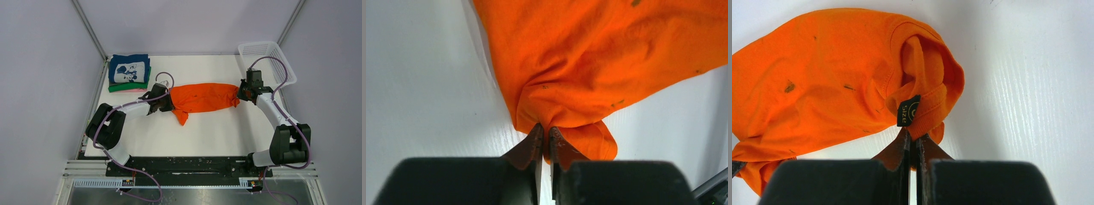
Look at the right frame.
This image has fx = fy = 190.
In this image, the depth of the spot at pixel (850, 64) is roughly 25 centimetres.
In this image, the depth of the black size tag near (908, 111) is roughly 12 centimetres.
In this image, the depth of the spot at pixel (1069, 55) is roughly 21 centimetres.
